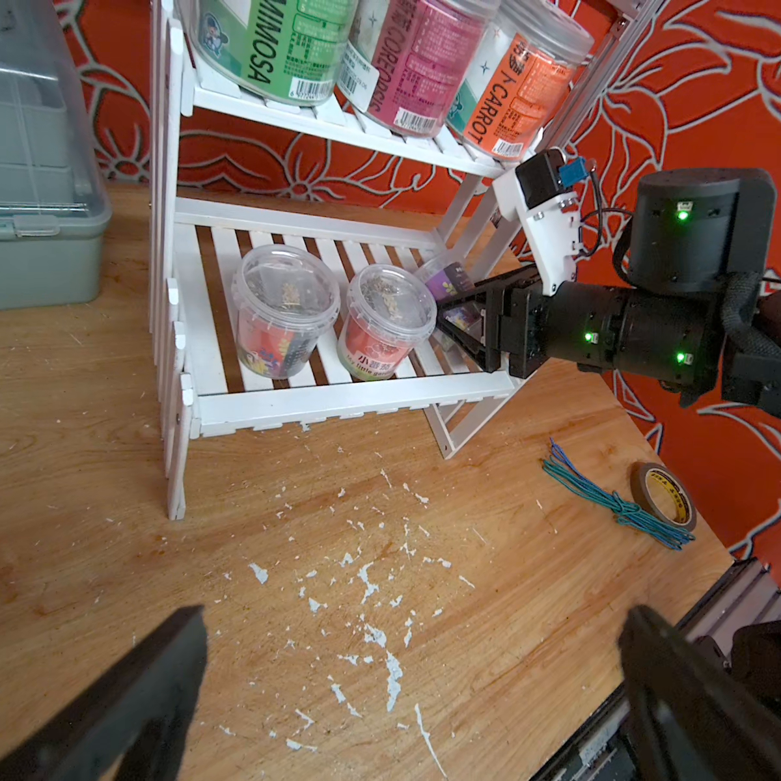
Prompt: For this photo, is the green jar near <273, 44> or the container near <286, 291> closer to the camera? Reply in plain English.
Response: Of the green jar near <273, 44> and the container near <286, 291>, the one in front from the camera's view is the green jar.

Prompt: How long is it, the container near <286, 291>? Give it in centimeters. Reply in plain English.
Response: Measured end to end, the container near <286, 291> is approximately 8.7 cm.

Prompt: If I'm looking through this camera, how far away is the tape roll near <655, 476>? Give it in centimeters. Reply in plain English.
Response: The z-distance from the camera to the tape roll near <655, 476> is 65.6 cm.

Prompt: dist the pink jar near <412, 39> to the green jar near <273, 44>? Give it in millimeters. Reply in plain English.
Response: Taking depth into account, the pink jar near <412, 39> and the green jar near <273, 44> are 80 mm apart.

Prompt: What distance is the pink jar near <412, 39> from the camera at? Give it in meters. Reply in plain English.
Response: From the lens, the pink jar near <412, 39> is about 0.253 m away.

